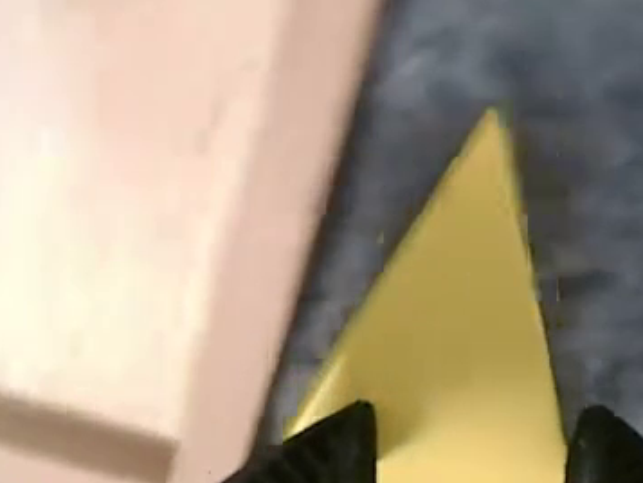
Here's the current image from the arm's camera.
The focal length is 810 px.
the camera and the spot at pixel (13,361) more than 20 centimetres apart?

No

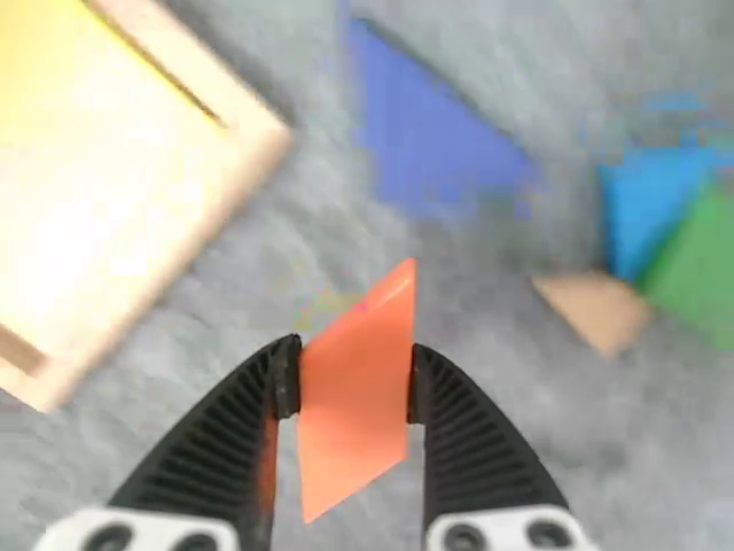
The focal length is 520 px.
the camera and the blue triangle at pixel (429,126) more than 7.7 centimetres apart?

Yes

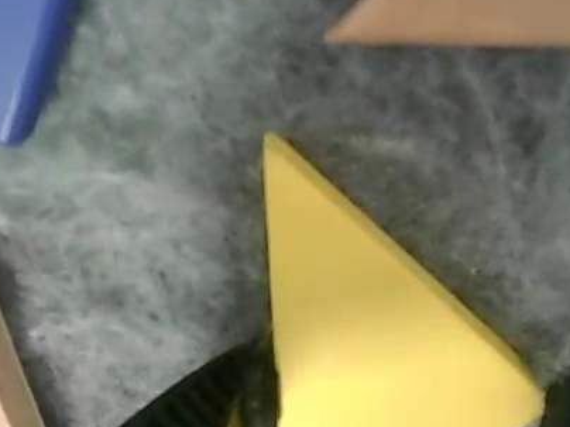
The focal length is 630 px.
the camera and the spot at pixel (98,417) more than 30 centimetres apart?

No

